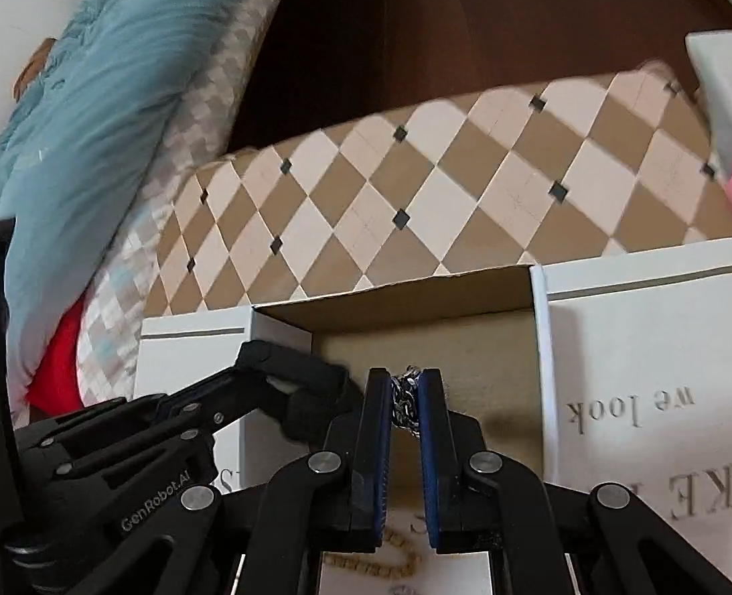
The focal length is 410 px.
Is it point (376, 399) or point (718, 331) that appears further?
point (718, 331)

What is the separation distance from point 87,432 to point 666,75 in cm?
45.8

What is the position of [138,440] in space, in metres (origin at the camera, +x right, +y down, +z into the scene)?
(-0.084, 0.053, 0.129)

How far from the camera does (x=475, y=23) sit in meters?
0.933

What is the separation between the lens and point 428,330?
0.278m

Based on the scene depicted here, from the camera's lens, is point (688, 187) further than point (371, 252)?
No

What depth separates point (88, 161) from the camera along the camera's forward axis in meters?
0.407

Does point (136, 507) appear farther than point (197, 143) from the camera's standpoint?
No

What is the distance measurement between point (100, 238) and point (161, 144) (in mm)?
167

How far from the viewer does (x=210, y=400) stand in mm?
171

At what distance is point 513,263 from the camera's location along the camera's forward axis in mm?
266

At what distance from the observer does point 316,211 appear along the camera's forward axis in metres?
0.357

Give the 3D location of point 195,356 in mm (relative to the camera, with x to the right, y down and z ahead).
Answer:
(-167, 58, 380)

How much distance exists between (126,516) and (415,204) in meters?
0.280

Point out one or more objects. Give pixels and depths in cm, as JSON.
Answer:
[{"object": "white box", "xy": [641, 356], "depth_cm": 21.0}]

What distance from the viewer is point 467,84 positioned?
885mm

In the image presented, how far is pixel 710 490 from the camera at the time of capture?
163 mm

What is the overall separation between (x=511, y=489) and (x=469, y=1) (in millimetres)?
1310
